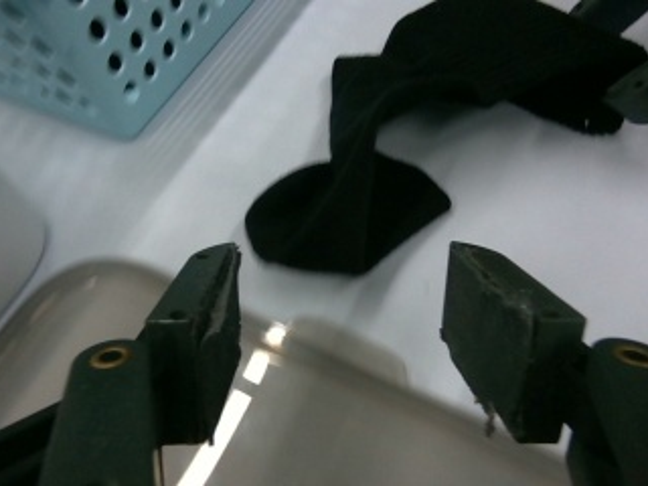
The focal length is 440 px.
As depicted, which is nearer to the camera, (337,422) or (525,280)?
(525,280)

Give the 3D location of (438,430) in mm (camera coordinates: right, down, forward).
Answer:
(36, 59, 138)

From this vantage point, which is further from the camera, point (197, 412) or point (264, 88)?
point (264, 88)

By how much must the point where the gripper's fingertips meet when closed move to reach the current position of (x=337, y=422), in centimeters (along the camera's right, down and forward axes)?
(-0.1, 5.0, 2.8)

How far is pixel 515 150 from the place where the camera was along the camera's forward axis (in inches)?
7.48

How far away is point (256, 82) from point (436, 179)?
4.14 inches

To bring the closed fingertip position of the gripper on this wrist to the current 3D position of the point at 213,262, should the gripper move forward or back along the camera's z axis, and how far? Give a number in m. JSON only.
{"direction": "back", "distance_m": 0.023}

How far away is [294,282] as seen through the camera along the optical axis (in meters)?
0.167

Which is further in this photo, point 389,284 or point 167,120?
point 167,120

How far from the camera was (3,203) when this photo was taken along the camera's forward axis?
0.516ft

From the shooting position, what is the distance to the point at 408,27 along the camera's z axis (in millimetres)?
200

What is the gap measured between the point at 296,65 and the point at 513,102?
0.107 metres

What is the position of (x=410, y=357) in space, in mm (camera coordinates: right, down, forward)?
(29, 39, 150)

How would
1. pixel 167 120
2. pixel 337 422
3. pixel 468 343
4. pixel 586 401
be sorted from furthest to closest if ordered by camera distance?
1. pixel 167 120
2. pixel 337 422
3. pixel 468 343
4. pixel 586 401

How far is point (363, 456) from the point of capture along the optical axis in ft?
0.447

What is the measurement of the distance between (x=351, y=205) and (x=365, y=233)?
13mm

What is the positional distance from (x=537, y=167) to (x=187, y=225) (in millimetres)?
148

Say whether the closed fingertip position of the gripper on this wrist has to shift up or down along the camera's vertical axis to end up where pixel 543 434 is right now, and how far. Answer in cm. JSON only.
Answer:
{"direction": "down", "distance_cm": 2.4}

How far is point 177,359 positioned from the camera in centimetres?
6.9

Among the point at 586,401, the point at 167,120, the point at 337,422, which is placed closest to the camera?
the point at 586,401

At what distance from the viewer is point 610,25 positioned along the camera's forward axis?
0.185 metres

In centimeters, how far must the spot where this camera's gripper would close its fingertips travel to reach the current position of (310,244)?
4.8

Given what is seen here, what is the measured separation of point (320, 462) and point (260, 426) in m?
0.022

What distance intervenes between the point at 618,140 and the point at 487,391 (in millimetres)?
158

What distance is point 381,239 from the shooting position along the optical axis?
166mm

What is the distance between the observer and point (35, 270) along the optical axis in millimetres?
176

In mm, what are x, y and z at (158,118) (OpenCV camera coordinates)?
(-82, -62, 215)
